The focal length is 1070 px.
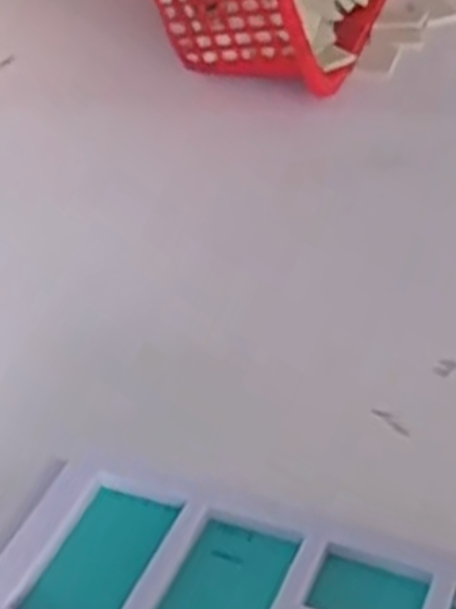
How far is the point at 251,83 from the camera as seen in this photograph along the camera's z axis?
104.8 cm

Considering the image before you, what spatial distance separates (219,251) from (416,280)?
166 mm

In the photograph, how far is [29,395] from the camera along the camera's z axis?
796 millimetres

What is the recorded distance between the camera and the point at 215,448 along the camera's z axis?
764mm

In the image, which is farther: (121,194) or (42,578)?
(121,194)

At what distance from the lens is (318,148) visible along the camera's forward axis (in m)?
0.975

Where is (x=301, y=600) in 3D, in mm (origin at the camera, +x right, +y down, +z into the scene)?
(34, 135, 494)

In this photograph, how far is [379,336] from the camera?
802 mm

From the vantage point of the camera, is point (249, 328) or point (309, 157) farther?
point (309, 157)

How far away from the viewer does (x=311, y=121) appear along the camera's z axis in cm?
100.0

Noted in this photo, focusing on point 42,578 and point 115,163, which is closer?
point 42,578

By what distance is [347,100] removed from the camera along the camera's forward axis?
102.5cm

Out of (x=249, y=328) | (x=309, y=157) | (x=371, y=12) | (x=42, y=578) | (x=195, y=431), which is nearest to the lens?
(x=42, y=578)

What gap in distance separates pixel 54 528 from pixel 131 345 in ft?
1.005

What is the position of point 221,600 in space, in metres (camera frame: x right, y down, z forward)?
(-0.003, 0.140, 0.512)

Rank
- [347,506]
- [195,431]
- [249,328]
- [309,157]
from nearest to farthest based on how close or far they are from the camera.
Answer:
[347,506], [195,431], [249,328], [309,157]

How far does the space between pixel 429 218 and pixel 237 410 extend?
255 millimetres

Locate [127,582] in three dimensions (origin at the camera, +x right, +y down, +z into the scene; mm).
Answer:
(-49, 137, 534)

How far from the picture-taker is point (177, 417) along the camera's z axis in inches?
31.20

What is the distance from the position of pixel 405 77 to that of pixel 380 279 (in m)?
0.295

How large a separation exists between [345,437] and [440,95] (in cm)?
43.7

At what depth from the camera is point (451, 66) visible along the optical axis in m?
1.056

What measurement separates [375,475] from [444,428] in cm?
5.8
